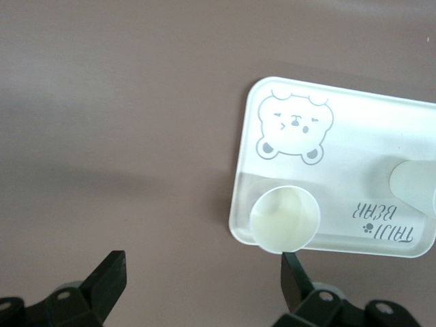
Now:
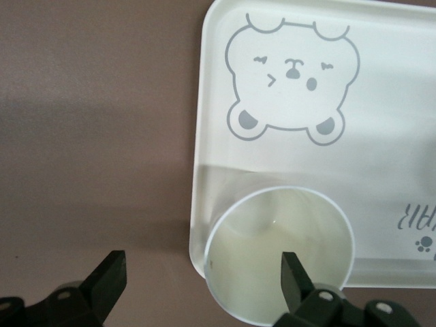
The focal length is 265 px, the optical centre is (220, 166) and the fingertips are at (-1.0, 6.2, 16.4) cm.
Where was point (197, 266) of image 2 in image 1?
[233, 231]
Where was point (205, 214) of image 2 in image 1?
[240, 201]
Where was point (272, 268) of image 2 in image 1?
[276, 235]
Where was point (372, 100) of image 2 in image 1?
[340, 140]
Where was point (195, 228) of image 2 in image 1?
[234, 209]
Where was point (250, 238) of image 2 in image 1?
[265, 216]
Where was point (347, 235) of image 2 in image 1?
[317, 217]
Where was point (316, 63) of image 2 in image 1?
[308, 118]
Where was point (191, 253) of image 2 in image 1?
[230, 223]
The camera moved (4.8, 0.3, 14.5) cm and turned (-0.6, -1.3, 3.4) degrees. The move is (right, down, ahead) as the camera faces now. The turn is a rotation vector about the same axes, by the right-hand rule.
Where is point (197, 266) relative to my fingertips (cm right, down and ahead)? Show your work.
In image 1: (233, 231)
Lens distortion: small
With the camera's turn undone = (233, 231) rotated by (0.6, 1.3, -3.4) degrees = (243, 227)
Disparity in x = 243 - 197 = 46 px
Pixels from centre = 243 - 220 = 23 px
Depth = (focal length · move right - pixels from centre · move ahead) / disparity = (265 · 4.8 - 23 · 14.5) / 46 = (1272 - 333.5) / 46 = 938.5 / 46 = 20.4 cm
Right of the camera = (x - centre x) · depth / focal length = (197 - 220) · 20.4 / 265 = -1.8 cm
Down from the camera = (y - centre y) · depth / focal length = (266 - 166) · 20.4 / 265 = 7.7 cm
From the fingertips = (right, down, depth) - fingertips = (-1.8, 7.7, 20.4) - (-1.0, 6.2, 16.4) = (-0.8, 1.5, 4.0) cm
Between the fingers? no
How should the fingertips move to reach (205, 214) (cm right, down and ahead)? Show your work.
In image 1: (240, 201)
Lens distortion: small
With the camera's turn undone = (240, 201) rotated by (0.6, 1.3, -3.4) degrees = (248, 197)
Disparity in x = 248 - 205 = 43 px
Pixels from centre = 248 - 220 = 28 px
Depth = (focal length · move right - pixels from centre · move ahead) / disparity = (265 · 4.8 - 28 · 14.5) / 43 = (1272 - 406) / 43 = 866 / 43 = 20.1 cm
Right of the camera = (x - centre x) · depth / focal length = (205 - 220) · 20.1 / 265 = -1.1 cm
Down from the camera = (y - centre y) · depth / focal length = (214 - 166) · 20.1 / 265 = 3.6 cm
From the fingertips = (right, down, depth) - fingertips = (-1.1, 3.6, 20.1) - (-1.0, 6.2, 16.4) = (-0.1, -2.6, 3.7) cm
Between the fingers? no
